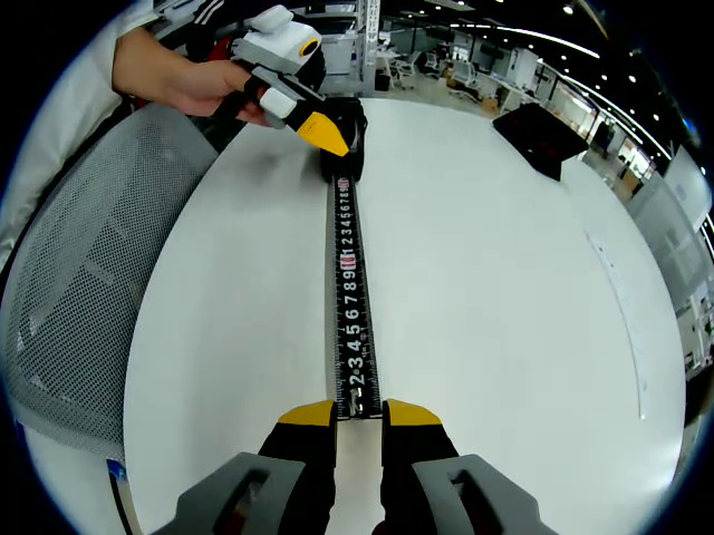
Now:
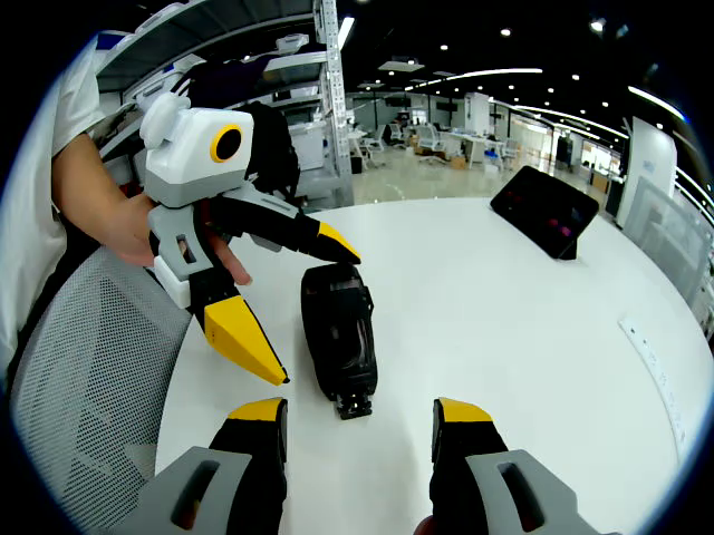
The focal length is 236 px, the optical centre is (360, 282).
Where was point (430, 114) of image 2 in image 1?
[472, 54]
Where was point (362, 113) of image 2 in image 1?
[399, 37]
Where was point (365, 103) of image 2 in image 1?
[404, 28]
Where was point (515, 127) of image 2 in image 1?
[560, 94]
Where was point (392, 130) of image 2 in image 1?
[427, 59]
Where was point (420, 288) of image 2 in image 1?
[408, 147]
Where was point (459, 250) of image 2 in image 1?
[450, 137]
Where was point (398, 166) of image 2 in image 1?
[427, 93]
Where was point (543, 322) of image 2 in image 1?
[509, 196]
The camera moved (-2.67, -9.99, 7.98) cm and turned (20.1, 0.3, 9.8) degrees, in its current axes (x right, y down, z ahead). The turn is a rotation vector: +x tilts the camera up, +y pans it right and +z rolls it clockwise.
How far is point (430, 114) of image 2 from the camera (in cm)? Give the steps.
Same point in image 1: (472, 54)
Lens distortion: too large to triangulate
Estimated depth: about 435.1 cm
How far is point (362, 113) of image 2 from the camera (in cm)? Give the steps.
Same point in image 1: (399, 37)
Lens distortion: too large to triangulate
Estimated depth: about 446.2 cm
